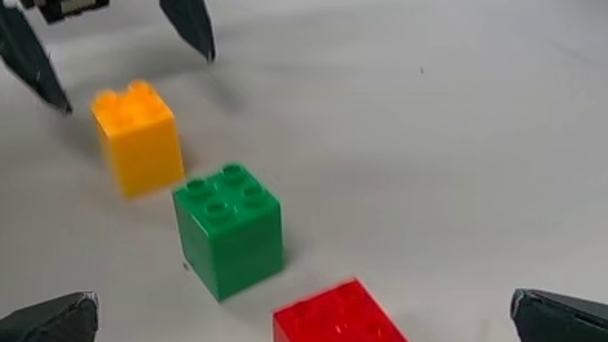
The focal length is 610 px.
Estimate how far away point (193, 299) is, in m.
0.246
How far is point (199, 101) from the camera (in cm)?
34.4
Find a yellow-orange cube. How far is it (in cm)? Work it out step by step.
Pixel: (135, 121)
Edge pixels: (125, 91), (155, 189)
Span in pixels = sqrt((155 - 125)**2 + (189 - 91)**2) = 102 px
Physical span ~ 4.8 cm
Depth = focal length * physical span / span in pixels = 610 * 4.8 / 102 = 28.7 cm
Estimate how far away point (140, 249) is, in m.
0.267
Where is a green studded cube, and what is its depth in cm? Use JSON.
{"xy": [230, 221], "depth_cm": 22.2}
